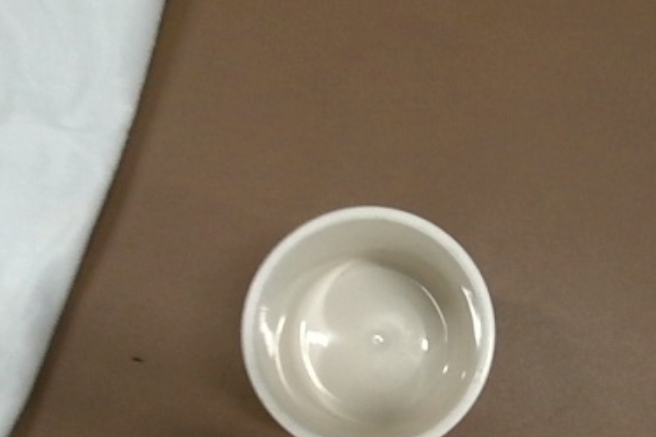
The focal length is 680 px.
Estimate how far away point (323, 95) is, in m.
0.35
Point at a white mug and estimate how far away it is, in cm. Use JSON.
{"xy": [369, 330], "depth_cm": 33.3}
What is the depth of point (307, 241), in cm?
26.9
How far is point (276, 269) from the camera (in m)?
0.26
